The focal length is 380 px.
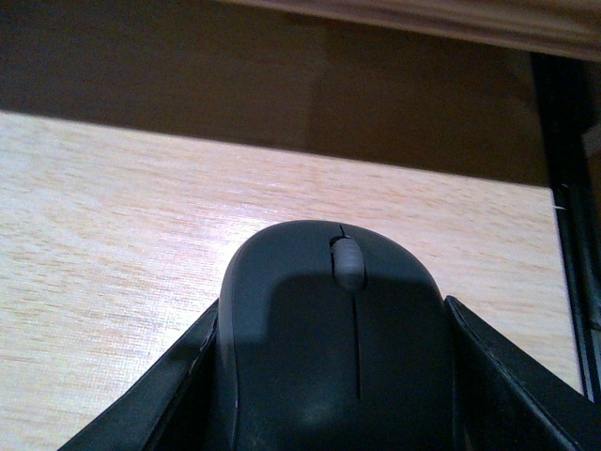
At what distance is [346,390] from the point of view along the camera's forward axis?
7.1 cm

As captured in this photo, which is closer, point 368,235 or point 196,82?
point 368,235

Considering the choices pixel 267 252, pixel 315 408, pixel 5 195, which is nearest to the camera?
pixel 315 408

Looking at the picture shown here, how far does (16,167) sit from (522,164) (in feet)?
0.606

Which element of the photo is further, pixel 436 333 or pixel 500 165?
pixel 500 165

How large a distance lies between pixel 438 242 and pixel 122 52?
14.3cm

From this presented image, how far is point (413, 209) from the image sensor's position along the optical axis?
133 mm

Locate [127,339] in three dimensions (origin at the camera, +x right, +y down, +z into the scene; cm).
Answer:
(-5.1, 3.2, 10.9)

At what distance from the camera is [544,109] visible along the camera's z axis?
153mm

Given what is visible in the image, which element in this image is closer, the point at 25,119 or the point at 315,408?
the point at 315,408

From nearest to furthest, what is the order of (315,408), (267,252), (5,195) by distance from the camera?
1. (315,408)
2. (267,252)
3. (5,195)

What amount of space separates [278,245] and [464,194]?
0.262 feet

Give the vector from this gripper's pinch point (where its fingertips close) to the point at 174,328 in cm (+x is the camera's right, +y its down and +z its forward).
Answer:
(-4.6, 0.7, 1.1)

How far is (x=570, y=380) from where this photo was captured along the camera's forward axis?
11.4cm

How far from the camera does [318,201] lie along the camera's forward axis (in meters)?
0.131

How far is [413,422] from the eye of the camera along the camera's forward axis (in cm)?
7.2

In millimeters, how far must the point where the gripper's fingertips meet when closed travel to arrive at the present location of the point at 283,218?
40

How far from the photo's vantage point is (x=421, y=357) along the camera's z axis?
0.079 metres

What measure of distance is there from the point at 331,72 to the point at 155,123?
0.237ft

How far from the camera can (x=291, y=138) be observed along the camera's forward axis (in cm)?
14.0

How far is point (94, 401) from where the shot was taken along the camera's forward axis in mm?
102

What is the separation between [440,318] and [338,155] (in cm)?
7.3

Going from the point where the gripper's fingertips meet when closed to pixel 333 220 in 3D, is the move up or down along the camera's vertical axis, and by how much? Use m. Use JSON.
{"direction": "up", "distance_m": 0.026}

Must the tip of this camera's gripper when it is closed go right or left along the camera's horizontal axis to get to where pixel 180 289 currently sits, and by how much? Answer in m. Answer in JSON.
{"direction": "left", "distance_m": 0.045}

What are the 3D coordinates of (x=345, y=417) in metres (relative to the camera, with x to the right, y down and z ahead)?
(0.008, 0.035, 0.069)

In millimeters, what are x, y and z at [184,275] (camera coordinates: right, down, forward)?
(-37, 14, 117)

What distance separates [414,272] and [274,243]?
36 millimetres
